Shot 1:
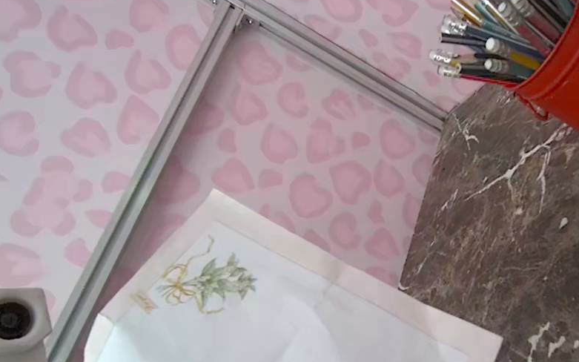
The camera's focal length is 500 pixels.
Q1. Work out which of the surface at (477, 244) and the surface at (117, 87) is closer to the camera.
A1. the surface at (477, 244)

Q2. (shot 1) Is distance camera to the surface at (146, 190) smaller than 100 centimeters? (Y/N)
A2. Y

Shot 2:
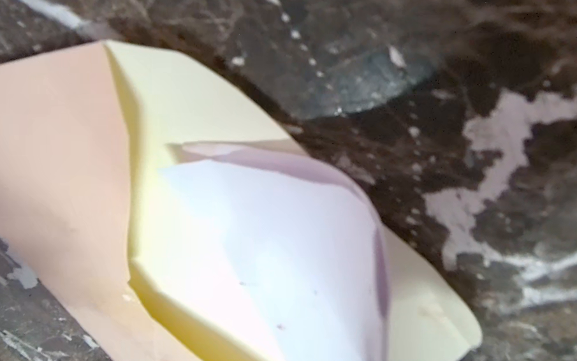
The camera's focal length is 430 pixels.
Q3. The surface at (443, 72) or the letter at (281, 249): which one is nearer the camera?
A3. the surface at (443, 72)

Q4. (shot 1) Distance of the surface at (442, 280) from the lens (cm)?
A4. 60.0 centimeters

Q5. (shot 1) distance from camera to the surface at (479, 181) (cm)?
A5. 61.5 centimeters

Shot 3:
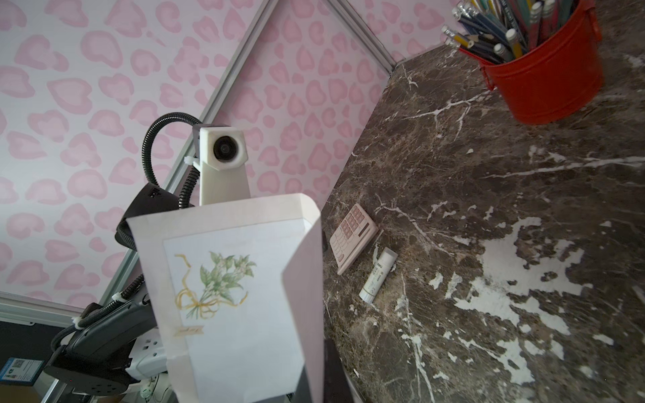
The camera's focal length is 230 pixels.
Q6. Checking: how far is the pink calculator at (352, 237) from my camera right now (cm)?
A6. 49.5 centimeters

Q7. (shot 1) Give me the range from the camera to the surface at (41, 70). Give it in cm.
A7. 82.4 centimeters

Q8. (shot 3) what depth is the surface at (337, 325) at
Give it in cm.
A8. 45.5 centimeters

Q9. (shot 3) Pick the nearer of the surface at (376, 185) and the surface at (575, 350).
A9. the surface at (575, 350)

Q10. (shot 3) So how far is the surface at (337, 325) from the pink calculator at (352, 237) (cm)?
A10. 17.0 centimeters

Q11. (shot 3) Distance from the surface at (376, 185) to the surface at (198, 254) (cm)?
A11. 47.4 centimeters

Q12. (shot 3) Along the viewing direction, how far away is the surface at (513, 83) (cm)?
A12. 28.6 centimeters

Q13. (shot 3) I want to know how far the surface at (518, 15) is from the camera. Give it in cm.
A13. 26.5 centimeters

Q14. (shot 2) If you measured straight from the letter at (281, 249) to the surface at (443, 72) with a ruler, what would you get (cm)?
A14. 6.6 centimeters

